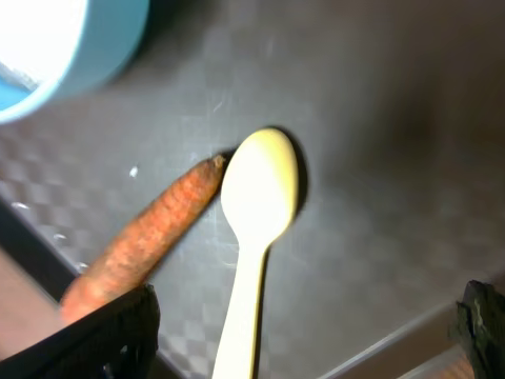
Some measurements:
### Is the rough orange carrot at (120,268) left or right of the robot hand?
left

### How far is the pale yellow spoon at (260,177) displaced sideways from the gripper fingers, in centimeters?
left 1.9 cm

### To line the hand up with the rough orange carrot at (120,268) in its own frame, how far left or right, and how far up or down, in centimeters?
left 8.8 cm, down 3.2 cm

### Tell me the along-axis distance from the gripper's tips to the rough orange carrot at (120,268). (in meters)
0.060 m

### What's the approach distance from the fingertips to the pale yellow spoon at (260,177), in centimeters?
6.5 cm

